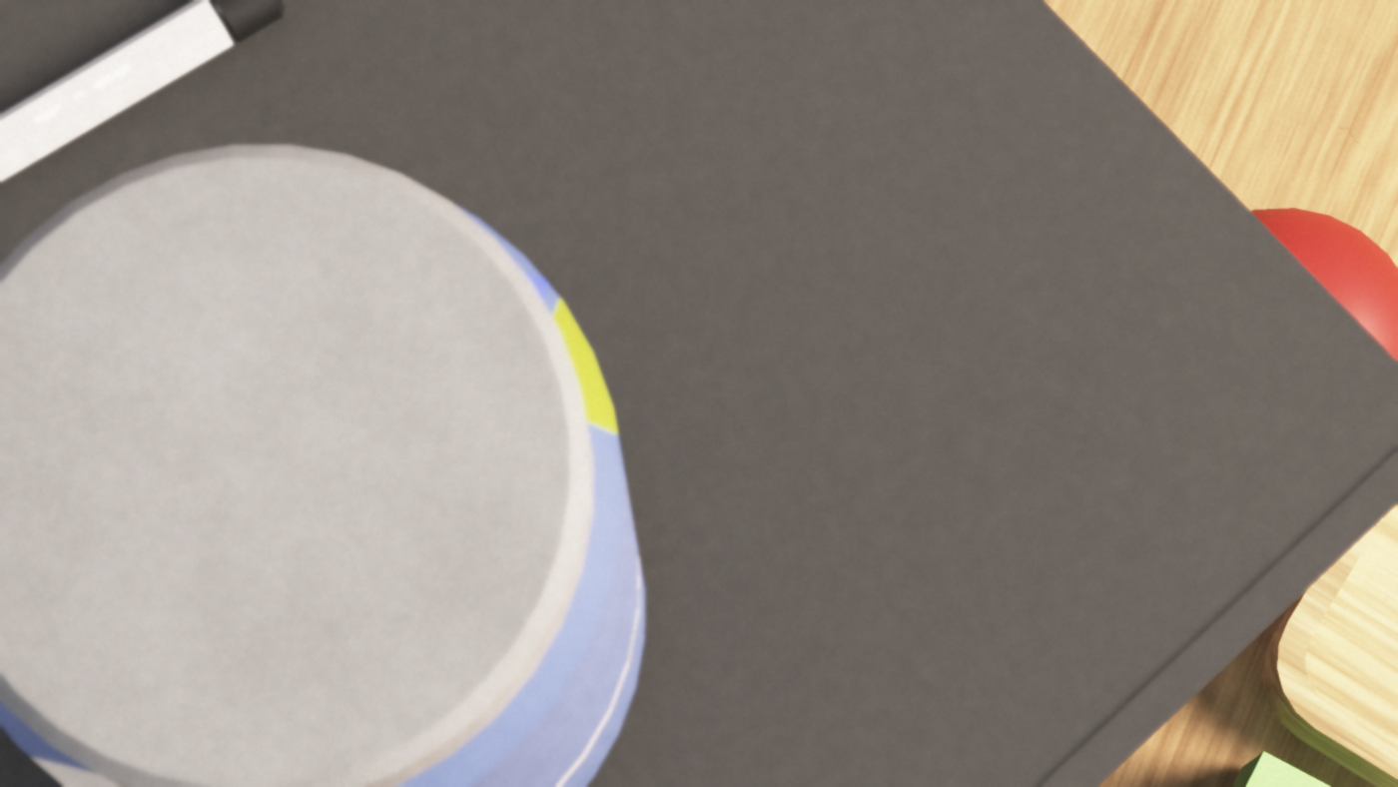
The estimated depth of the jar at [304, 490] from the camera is 39.6 cm.
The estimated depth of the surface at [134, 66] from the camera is 52.6 cm.
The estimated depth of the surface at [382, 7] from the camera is 53.6 cm.
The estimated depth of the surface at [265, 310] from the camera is 40.0 cm.
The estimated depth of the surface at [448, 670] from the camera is 39.2 cm.
